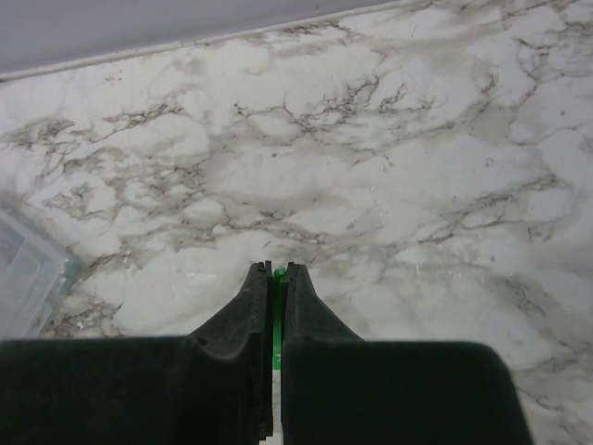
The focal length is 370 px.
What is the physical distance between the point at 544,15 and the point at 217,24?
32.0 cm

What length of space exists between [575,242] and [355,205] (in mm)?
183

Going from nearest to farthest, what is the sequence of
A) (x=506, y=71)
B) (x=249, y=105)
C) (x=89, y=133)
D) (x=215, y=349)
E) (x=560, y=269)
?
1. (x=215, y=349)
2. (x=560, y=269)
3. (x=506, y=71)
4. (x=249, y=105)
5. (x=89, y=133)

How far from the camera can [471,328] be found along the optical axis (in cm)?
30.2

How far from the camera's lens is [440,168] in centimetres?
32.7

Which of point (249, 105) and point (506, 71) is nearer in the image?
point (506, 71)

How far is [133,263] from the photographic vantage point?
386 millimetres

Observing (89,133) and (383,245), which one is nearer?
(383,245)

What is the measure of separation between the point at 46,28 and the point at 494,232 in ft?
1.654

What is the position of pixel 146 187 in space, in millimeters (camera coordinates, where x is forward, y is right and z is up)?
(396, -163, 38)

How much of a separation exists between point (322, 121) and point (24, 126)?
1.225 ft

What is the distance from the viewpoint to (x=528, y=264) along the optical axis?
0.299 meters

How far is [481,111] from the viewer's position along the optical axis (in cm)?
32.6

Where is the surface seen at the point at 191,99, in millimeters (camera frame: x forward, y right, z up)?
(398, -114, 134)

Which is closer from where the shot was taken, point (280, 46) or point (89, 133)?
point (280, 46)

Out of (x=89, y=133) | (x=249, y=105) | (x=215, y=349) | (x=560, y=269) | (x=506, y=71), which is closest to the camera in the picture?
(x=215, y=349)

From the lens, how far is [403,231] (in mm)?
326

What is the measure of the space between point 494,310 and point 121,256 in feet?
1.202

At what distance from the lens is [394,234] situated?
32.8 cm

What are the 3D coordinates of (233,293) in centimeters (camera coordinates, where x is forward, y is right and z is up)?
(35.5, -6.1, -6.9)

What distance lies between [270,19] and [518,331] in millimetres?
384

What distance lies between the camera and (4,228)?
1.240 feet

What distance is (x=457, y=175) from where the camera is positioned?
323 mm
